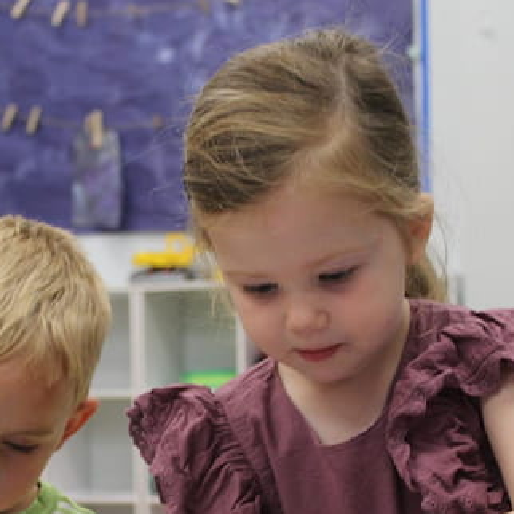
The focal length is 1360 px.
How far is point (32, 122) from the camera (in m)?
4.129
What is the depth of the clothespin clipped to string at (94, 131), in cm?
407.0
